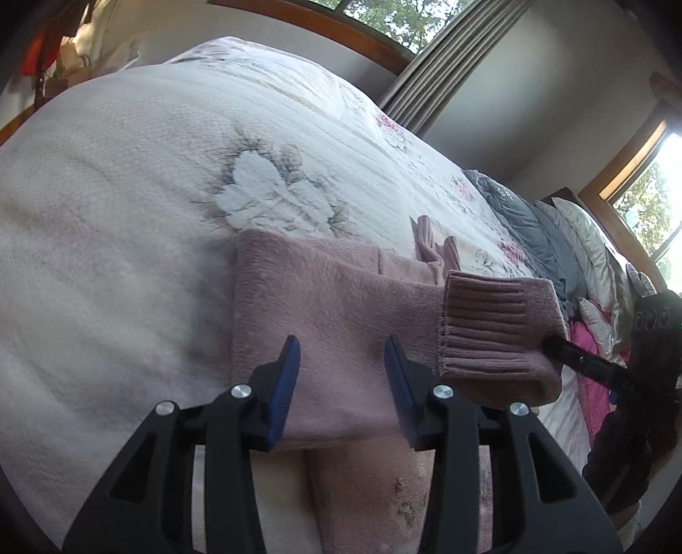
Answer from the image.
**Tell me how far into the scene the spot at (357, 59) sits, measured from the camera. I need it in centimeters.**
Roughly 119.9 centimeters

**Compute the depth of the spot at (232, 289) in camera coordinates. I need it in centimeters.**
Roughly 17.6 centimeters

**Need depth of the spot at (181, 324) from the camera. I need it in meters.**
Roughly 0.141 meters

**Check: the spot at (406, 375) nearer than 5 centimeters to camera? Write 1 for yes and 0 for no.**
0

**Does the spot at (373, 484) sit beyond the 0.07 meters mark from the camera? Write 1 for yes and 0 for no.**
1

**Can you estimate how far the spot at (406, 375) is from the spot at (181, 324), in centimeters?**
Roughly 13.5 centimeters

